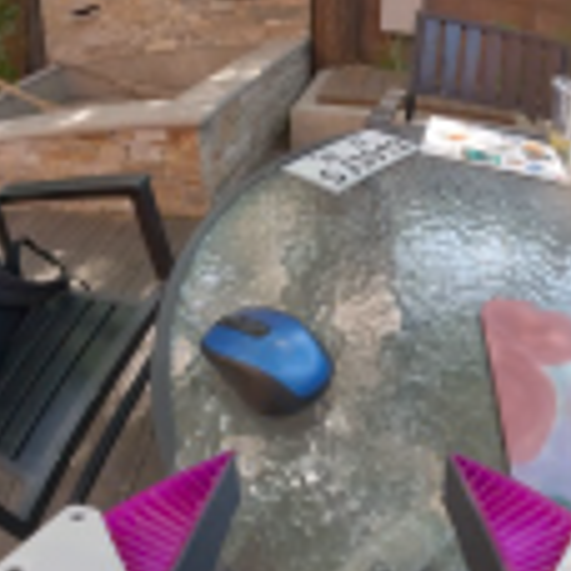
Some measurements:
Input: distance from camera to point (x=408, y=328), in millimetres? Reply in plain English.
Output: Along the camera's viewing axis, point (x=408, y=328) is 311 millimetres out.
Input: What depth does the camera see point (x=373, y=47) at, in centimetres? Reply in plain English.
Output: In this image, the depth of point (x=373, y=47) is roughly 296.6 centimetres.
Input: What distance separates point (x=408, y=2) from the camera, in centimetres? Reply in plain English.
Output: Point (x=408, y=2) is at a depth of 256.8 centimetres.
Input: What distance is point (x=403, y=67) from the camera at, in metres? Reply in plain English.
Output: Point (x=403, y=67) appears at a camera distance of 2.947 metres.
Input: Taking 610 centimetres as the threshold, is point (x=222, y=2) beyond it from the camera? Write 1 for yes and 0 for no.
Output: 0
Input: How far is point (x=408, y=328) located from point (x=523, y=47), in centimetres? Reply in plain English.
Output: Measured in 3D, the distance from point (x=408, y=328) to point (x=523, y=47) is 114.8 centimetres.
